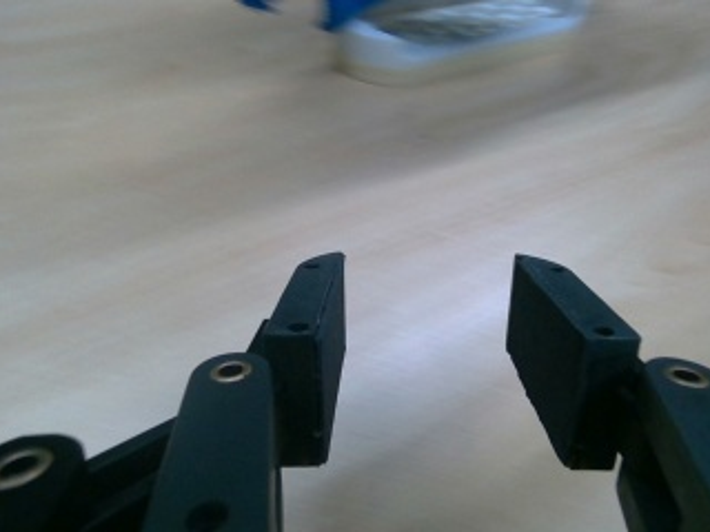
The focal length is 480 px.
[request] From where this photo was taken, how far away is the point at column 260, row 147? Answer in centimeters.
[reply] 21.6 cm
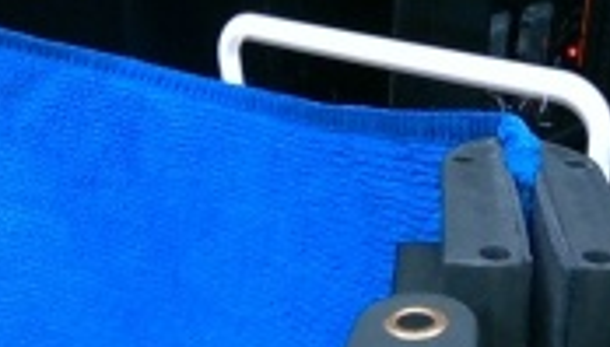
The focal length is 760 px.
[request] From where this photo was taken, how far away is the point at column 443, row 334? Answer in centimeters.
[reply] 6.7 cm
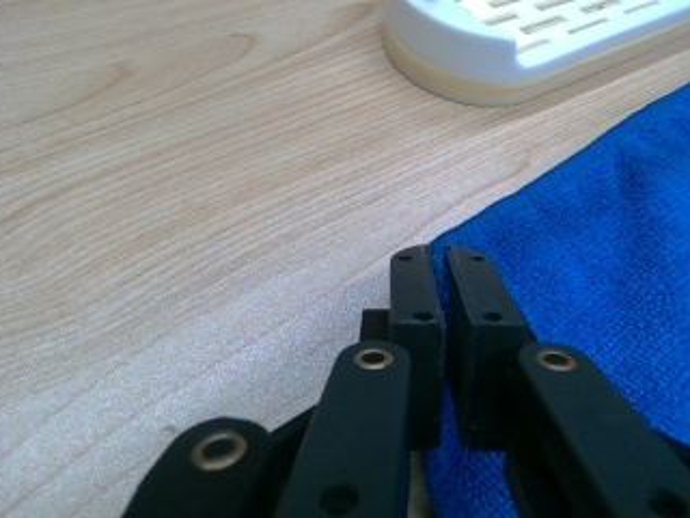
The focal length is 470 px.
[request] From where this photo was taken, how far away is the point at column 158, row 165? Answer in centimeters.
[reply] 13.6 cm
